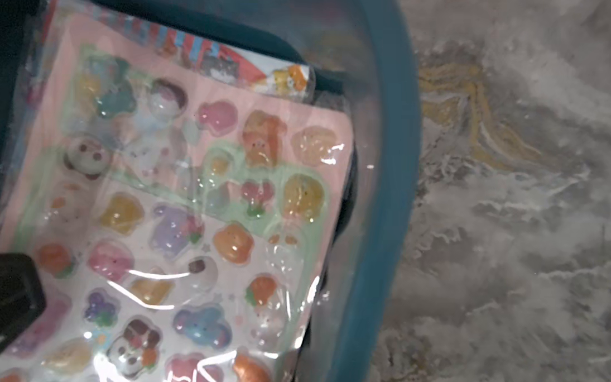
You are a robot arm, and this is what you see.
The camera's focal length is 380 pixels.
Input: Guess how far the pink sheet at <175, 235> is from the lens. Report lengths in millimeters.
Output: approx. 108 millimeters
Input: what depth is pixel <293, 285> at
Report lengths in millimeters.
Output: approx. 107 millimeters
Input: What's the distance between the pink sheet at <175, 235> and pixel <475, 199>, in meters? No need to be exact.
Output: approx. 0.09 meters
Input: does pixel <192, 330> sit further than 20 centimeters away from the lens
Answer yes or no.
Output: no
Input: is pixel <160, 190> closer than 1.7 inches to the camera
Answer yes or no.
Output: no
